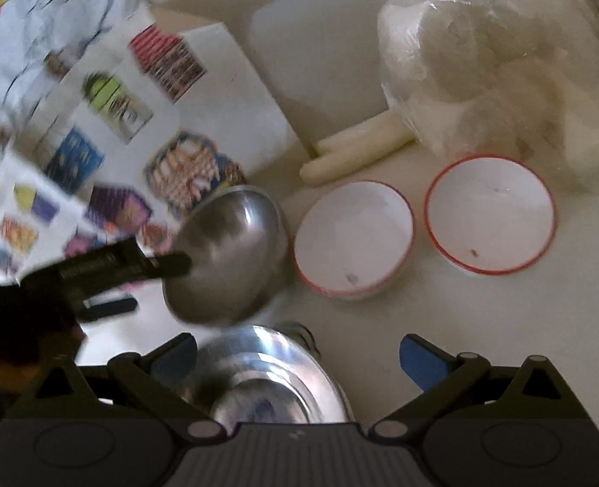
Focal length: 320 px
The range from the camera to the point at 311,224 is 24.0 centimetres.
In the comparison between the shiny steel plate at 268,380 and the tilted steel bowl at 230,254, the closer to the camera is the shiny steel plate.
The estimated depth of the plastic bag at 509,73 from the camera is 14.9 centimetres.
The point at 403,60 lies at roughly 16.1 centimetres from the camera.
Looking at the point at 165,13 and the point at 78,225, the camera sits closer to the point at 165,13.
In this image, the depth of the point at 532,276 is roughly 17.1 centimetres.
